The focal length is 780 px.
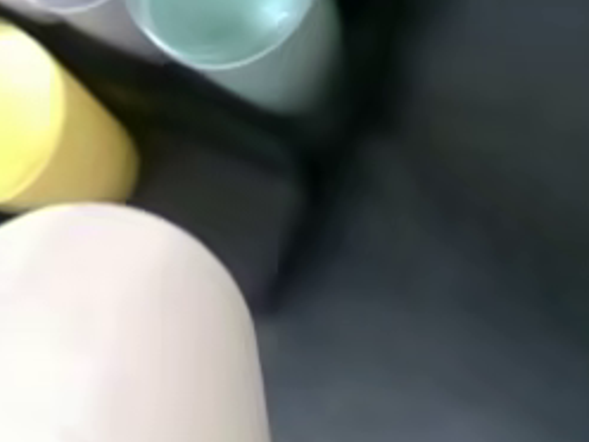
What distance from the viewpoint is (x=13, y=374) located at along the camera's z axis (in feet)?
0.244

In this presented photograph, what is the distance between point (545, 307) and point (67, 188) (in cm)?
20.7

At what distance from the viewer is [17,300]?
0.093 metres

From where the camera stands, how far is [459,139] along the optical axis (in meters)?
0.350

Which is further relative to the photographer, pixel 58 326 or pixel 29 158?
pixel 29 158

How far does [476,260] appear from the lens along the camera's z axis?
1.106ft

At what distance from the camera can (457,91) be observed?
1.164ft

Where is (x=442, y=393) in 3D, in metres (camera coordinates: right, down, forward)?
(0.063, 0.074, 0.329)

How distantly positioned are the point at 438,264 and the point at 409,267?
0.041 ft

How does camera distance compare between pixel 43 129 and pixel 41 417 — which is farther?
pixel 43 129

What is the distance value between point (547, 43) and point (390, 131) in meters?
0.076

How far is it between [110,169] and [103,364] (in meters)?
0.285

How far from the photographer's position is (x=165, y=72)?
36.2cm

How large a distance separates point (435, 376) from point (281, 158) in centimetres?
12.2

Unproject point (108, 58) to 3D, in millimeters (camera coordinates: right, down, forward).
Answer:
(-86, -74, 362)

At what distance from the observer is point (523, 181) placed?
0.338 metres

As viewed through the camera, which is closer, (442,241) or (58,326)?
(58,326)

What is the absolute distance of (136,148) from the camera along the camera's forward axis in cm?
38.6

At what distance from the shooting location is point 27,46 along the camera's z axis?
31.6 cm

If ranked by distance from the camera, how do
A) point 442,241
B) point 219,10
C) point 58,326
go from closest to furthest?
point 58,326, point 219,10, point 442,241

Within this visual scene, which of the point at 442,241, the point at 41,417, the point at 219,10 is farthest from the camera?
the point at 442,241

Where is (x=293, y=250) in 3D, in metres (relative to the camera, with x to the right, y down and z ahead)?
(-0.001, 0.014, 0.361)

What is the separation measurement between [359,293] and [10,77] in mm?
173
